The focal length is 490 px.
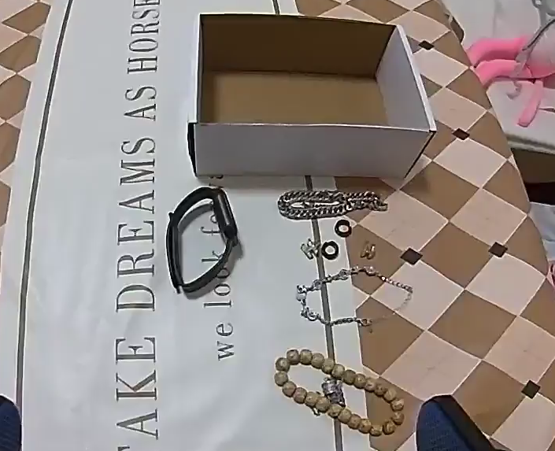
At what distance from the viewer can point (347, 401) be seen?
1.069 ft

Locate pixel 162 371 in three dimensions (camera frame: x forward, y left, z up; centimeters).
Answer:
(31.9, 7.9, -10.2)

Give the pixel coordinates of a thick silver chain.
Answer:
(331,203)

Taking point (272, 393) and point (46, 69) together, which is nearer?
point (272, 393)

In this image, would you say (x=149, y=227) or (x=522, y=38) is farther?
(x=522, y=38)

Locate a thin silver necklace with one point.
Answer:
[349,293]

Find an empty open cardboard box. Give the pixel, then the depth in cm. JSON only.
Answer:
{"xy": [309, 163], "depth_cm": 38.1}

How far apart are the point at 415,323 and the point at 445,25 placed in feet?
1.19

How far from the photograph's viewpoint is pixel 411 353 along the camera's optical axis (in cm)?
34.7

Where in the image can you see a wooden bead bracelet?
(337, 391)

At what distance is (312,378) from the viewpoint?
33.0 cm

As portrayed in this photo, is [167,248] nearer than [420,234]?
Yes

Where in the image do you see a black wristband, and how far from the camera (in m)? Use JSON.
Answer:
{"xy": [203, 239], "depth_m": 0.365}

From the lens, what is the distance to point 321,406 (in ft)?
1.04

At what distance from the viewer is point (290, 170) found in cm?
38.9

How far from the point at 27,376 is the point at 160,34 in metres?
0.35

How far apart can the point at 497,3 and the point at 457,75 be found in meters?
0.64

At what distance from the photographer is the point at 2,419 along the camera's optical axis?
86mm

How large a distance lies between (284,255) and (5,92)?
311mm

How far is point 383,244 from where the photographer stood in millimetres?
383

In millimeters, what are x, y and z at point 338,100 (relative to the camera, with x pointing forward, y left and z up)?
(438, -59, 116)

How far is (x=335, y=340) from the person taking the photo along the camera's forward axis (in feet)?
1.13
